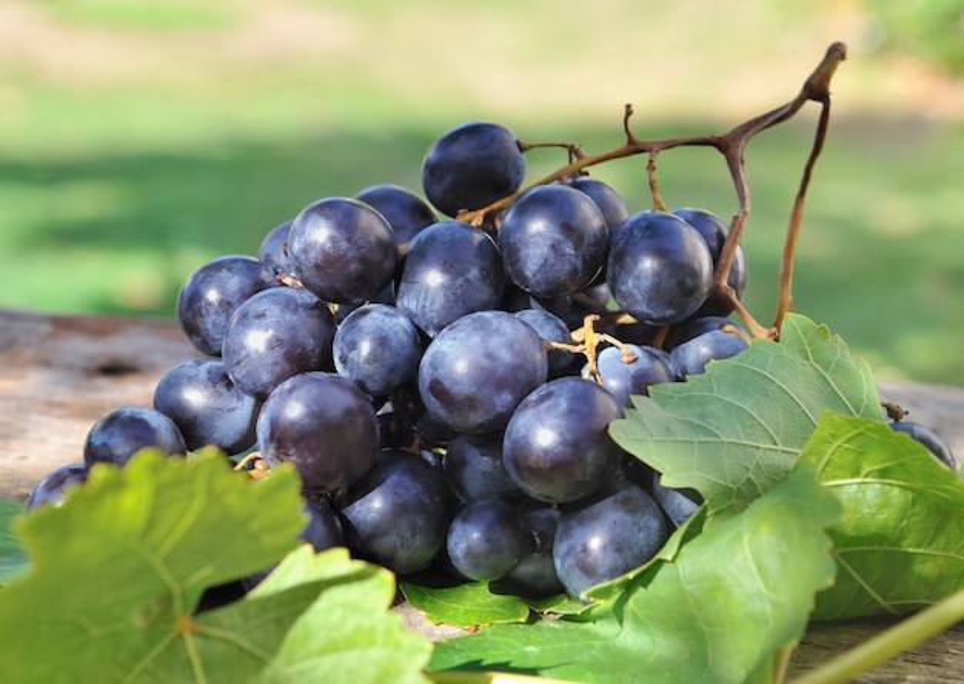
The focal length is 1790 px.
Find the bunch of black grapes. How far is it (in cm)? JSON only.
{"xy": [450, 370], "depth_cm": 30.8}
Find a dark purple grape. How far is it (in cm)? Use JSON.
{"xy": [481, 370], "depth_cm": 30.6}
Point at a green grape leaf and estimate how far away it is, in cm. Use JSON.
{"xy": [749, 413], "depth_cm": 30.9}
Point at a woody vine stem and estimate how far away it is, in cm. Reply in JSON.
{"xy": [738, 176], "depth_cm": 35.1}
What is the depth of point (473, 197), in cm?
36.0
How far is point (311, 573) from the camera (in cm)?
26.7
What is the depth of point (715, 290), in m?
0.341
